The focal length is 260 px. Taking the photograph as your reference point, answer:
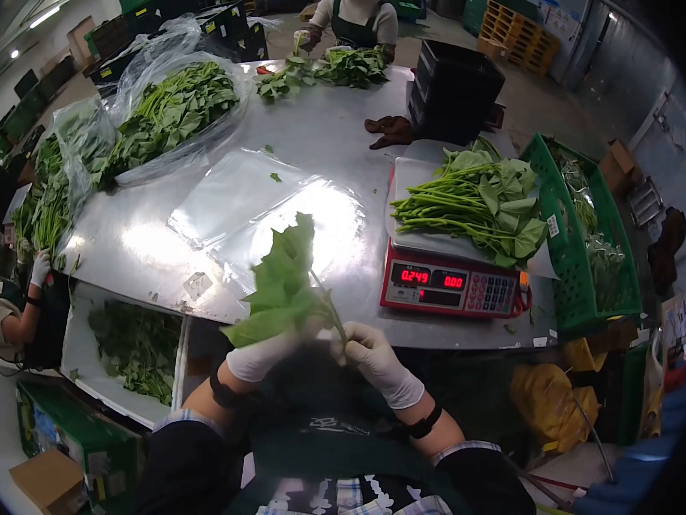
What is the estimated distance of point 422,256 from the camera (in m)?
0.464

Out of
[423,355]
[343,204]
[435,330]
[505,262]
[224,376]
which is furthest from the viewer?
[423,355]

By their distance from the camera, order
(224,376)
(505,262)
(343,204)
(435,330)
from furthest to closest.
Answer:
(343,204) → (435,330) → (505,262) → (224,376)

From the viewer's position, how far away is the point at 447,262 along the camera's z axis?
46.5 cm

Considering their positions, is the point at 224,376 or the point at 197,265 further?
the point at 197,265

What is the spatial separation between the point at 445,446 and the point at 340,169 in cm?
64.4

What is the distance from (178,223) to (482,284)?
71.2cm

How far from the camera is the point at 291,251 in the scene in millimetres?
256

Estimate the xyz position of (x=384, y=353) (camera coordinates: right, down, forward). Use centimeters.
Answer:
(5.6, 12.4, 32.5)

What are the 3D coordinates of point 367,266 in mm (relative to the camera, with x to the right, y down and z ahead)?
(53, 19, 558)

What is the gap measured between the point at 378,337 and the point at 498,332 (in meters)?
0.348

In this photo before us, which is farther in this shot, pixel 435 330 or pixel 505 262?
pixel 435 330

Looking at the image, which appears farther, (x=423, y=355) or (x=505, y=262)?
(x=423, y=355)

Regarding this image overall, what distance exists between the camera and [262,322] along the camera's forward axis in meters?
0.208

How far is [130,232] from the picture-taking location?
0.552 meters

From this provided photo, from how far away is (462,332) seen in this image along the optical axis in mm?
501

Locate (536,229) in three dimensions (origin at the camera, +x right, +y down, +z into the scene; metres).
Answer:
(0.324, -0.044, 0.351)

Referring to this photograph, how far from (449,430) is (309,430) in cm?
23.4

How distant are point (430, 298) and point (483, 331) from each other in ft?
0.536

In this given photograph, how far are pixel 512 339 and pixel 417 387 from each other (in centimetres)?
31.6

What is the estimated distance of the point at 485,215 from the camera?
1.366 feet

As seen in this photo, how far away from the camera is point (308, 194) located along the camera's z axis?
598 millimetres

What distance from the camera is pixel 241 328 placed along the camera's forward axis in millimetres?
205
